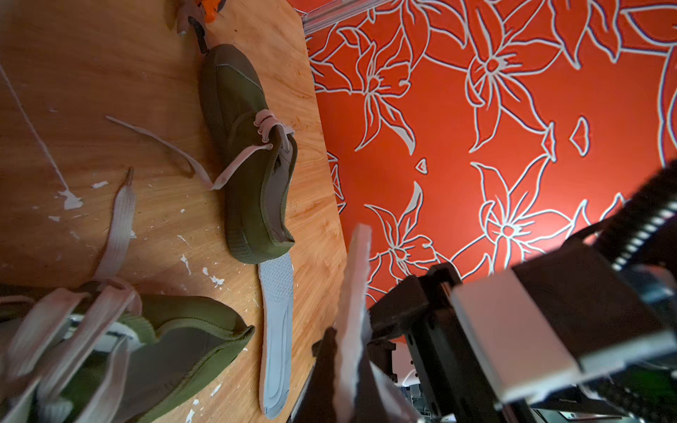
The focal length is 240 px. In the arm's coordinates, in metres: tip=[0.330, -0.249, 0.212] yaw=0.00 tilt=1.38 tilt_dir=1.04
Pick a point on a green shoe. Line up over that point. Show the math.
Green shoe: at (259, 240)
Spot straight below the gripper: (155, 343)
Gap right in the image ~ 0.104 m
Gap up in the image ~ 0.102 m
Image right, in the arm's axes = (cos(yaw), sin(yaw)) = (cos(0.00), sin(0.00)) = (1.000, 0.000)
Image up, in the arm's axes = (-sin(yaw), cos(yaw)) = (0.000, 1.000)
Move = gap right * image right + gap up * image up = 0.104 * (1.000, 0.000) + 0.102 * (0.000, 1.000) = (0.104, 0.102) m
Goal = tip + move = (0.330, -0.249) + (0.104, 0.102) = (0.434, -0.147) m
Distance to move = sqrt(0.104**2 + 0.102**2) = 0.146 m
Lined up before moving (within 0.02 m)? 0.146 >= 0.02, so no
